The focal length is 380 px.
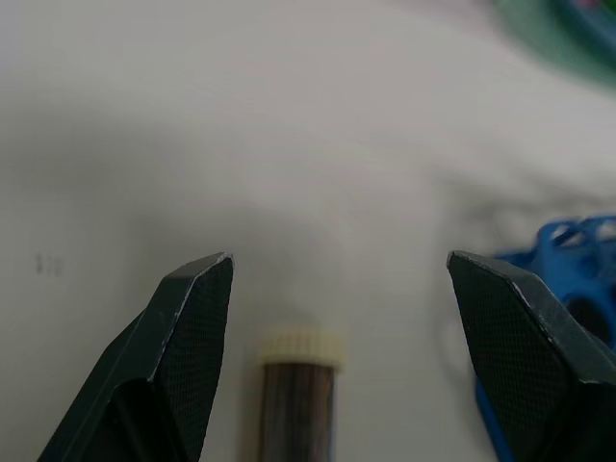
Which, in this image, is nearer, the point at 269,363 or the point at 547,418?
the point at 547,418

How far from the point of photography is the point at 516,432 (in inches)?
2.76

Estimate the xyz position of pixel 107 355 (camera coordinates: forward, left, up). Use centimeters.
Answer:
(6.3, 3.3, -2.0)

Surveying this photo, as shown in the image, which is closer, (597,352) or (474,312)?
(597,352)

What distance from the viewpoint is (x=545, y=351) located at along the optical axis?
0.062 m

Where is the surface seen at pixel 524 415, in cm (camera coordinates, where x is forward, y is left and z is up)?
(6.8, -3.9, -3.3)

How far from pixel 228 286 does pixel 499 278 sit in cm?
6.4

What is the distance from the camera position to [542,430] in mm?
64

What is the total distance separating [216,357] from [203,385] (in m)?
0.010

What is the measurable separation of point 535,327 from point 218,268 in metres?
0.066

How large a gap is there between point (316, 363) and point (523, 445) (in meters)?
0.083

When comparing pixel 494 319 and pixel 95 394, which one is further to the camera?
pixel 494 319

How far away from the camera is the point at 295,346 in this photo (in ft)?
0.479

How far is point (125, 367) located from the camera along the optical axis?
60 mm

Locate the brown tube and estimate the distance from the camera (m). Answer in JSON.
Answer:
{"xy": [297, 394], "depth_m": 0.137}

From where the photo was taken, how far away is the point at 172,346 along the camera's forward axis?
6.4cm

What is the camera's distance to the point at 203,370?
0.077 metres

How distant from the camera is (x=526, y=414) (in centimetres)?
6.8
